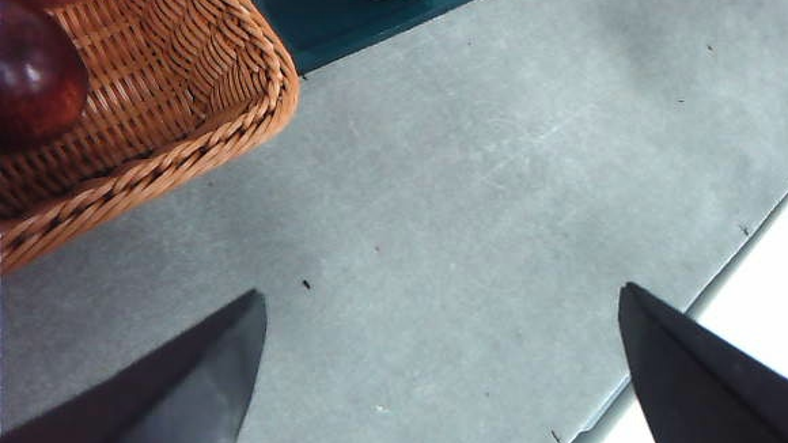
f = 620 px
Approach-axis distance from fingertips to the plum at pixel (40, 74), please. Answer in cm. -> 13.8 cm forward.
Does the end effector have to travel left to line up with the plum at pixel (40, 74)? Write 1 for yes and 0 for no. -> 1
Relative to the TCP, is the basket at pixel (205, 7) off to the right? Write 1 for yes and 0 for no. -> 0
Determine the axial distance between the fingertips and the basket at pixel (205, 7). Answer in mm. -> 202 mm or so.
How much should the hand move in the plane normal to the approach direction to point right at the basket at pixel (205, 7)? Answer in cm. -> Move 11.7 cm left and 3.3 cm up.
